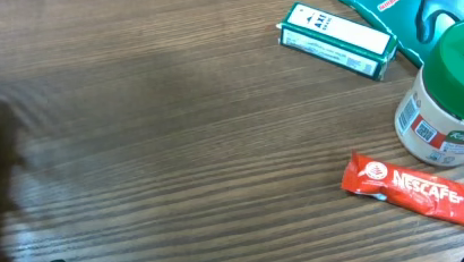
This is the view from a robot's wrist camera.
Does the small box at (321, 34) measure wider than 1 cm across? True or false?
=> True.
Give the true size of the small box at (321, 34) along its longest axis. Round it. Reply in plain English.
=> Around 9 cm long.
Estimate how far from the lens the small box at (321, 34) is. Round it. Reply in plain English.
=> About 30 cm.
